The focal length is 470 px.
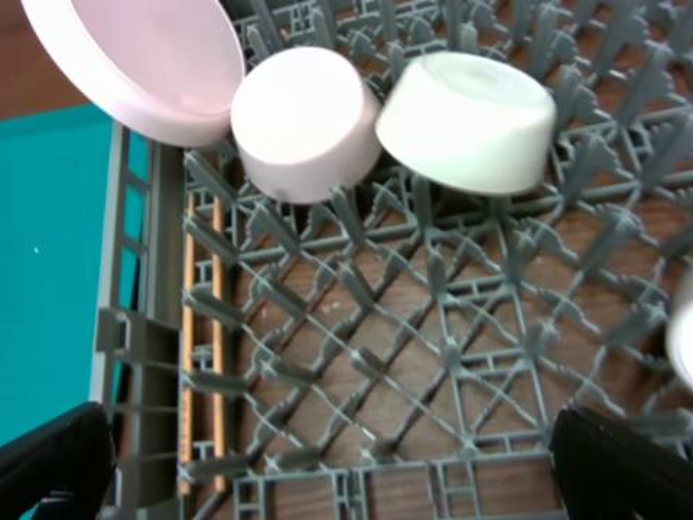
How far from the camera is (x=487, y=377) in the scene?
0.324 meters

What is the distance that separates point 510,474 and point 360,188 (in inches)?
9.35

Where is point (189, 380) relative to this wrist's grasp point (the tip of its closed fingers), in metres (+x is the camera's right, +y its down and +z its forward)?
(-0.091, 0.038, 0.183)

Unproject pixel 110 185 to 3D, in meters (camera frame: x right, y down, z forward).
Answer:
(-0.170, -0.053, 0.330)

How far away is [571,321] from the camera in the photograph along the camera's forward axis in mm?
332

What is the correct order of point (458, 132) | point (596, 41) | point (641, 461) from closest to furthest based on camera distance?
point (641, 461), point (458, 132), point (596, 41)

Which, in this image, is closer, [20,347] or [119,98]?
[119,98]

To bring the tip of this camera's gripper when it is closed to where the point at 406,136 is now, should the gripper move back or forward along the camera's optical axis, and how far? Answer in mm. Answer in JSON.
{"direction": "forward", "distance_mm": 200}

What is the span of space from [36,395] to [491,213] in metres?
0.411

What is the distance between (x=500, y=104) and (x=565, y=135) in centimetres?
11.3

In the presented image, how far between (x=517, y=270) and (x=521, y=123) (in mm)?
94

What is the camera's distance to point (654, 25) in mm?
393

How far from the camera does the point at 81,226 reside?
0.449m

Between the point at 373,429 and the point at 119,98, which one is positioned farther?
the point at 373,429

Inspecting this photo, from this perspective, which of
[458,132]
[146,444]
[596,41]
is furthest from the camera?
[596,41]

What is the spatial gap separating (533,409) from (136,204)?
1.257 ft

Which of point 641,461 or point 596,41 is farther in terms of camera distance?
point 596,41

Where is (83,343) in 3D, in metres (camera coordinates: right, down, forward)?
(-0.234, 0.074, 0.407)

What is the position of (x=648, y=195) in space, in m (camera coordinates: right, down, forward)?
(0.222, -0.047, 0.347)

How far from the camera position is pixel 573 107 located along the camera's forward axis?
0.368 meters

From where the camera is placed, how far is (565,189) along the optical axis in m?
0.337

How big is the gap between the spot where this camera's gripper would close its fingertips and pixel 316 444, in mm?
250

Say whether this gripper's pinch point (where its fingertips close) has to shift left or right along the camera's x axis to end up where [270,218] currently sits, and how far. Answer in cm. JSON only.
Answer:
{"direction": "left", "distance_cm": 4.9}

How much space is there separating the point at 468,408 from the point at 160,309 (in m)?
0.235

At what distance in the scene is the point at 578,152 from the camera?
29.3 cm

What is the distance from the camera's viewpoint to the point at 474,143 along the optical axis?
0.280 meters

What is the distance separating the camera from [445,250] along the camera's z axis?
1.196 feet
